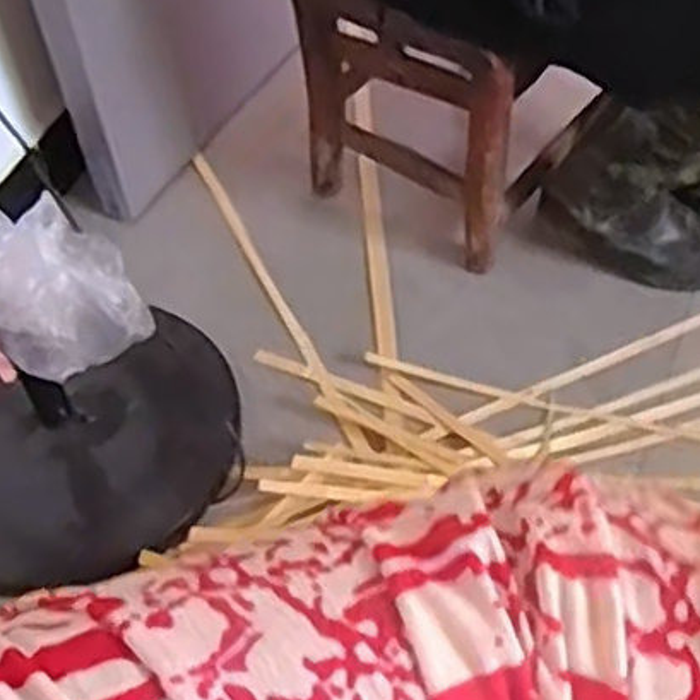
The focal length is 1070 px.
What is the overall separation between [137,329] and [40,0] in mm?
433

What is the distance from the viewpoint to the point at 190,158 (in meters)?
1.399

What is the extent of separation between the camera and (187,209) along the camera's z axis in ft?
4.561

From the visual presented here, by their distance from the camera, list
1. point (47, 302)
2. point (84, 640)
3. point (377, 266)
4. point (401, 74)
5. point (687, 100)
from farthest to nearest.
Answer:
point (377, 266) > point (401, 74) > point (687, 100) > point (47, 302) > point (84, 640)

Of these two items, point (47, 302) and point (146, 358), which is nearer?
point (47, 302)

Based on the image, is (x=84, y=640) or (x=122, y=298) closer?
(x=84, y=640)

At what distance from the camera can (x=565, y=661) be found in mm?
209

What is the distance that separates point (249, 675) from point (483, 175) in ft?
3.258

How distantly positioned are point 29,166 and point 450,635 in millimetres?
1227

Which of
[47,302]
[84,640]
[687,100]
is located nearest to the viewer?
[84,640]

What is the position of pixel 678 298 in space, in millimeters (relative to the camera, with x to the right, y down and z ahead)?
(373, -58, 1210)

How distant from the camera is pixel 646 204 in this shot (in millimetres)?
1212

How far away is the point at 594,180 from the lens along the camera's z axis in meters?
1.149

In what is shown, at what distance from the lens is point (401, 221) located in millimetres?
1317

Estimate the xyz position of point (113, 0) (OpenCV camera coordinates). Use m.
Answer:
(-0.273, -0.404, 1.250)

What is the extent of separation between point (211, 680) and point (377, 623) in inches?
1.43

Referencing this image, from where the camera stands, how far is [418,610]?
0.689 ft

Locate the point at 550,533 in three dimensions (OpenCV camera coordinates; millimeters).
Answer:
(42, 39, 223)

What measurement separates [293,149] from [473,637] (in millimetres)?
1224

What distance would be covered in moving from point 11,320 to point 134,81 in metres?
0.518

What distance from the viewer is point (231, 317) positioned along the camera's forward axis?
142.5cm

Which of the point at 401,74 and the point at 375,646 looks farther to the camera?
the point at 401,74

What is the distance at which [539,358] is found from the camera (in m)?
1.212
